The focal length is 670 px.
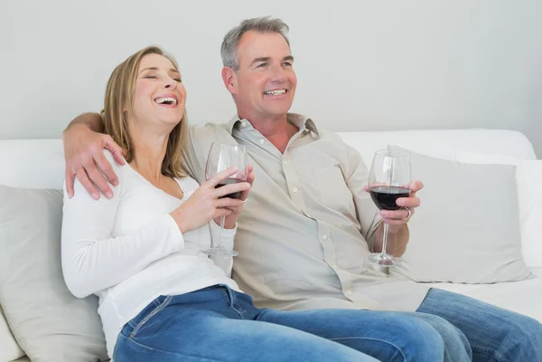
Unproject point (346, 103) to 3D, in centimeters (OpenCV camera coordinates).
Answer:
(36, -37, 317)

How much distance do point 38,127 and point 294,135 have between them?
103 centimetres

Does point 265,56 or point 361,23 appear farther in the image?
point 361,23

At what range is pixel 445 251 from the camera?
99.0 inches

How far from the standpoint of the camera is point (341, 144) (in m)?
2.41

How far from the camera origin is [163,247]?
1.71 meters

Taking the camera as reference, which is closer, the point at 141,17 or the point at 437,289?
the point at 437,289

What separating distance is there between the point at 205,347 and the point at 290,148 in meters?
0.99

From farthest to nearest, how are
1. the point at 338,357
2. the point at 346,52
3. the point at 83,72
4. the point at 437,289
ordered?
the point at 346,52
the point at 83,72
the point at 437,289
the point at 338,357

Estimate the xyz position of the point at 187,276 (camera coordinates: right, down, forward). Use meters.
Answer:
(-0.22, 0.25, 1.75)

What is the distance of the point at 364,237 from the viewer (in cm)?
232

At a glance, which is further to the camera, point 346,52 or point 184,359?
point 346,52

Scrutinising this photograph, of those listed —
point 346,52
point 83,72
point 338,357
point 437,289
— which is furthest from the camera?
point 346,52

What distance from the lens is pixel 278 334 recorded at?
146 cm

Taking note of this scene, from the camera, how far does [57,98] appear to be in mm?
2602

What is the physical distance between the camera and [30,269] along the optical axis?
71.9 inches

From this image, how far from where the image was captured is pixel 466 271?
8.22 feet

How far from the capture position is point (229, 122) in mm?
2326

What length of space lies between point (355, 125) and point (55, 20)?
4.72ft

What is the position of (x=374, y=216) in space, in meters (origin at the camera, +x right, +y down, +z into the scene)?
(0.35, 0.12, 2.28)

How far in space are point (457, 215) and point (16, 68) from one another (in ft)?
5.80

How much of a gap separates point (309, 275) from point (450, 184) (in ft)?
2.69

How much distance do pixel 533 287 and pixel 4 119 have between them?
6.78 feet
